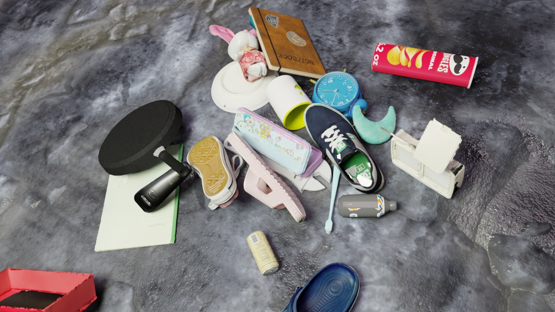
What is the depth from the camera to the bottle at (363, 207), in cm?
77.7
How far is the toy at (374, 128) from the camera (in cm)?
86.2
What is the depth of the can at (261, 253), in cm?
77.1
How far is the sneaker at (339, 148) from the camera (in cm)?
81.3
